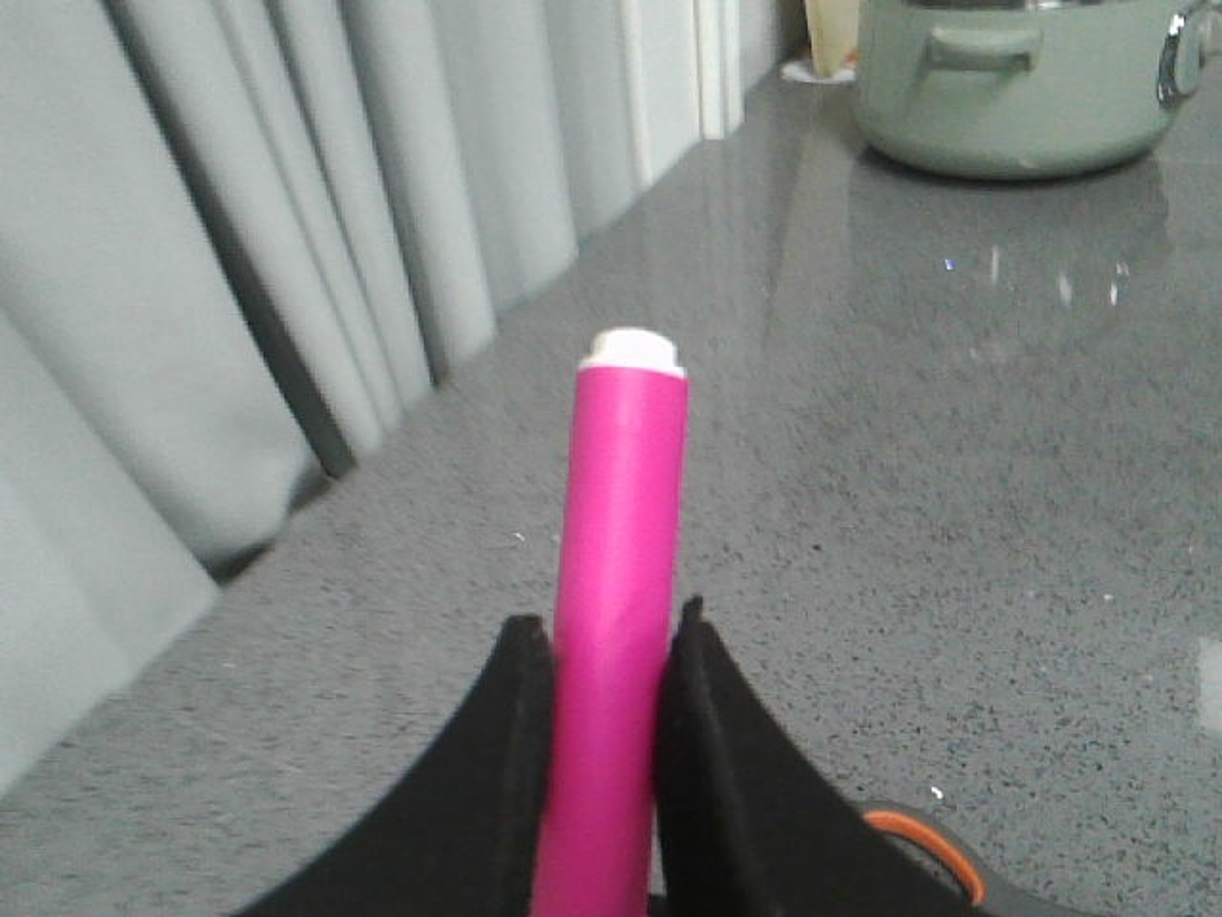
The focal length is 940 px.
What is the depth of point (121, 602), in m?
0.400
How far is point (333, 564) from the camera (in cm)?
45.9
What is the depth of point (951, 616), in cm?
38.8
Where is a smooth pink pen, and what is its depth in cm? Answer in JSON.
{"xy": [631, 411], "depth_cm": 11.7}
